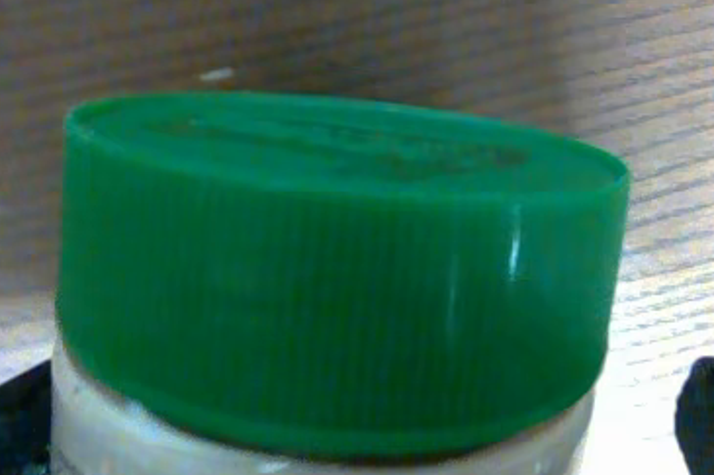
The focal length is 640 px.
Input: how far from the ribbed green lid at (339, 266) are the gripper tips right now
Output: ~1.5 inches
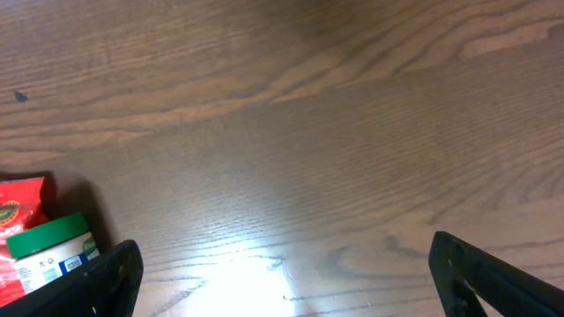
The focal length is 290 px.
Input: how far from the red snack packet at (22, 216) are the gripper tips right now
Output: ~13.8 inches
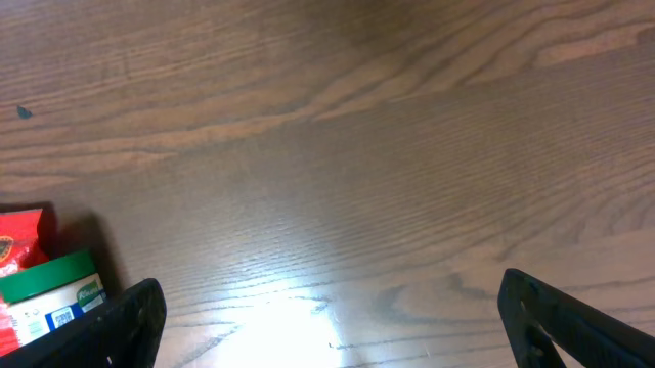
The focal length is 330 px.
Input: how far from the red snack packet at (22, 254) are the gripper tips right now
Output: ~13.9 inches
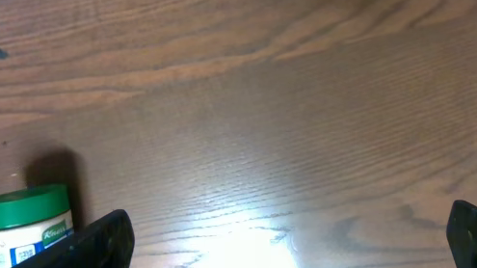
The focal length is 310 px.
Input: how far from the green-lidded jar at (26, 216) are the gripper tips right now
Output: ~11.6 inches
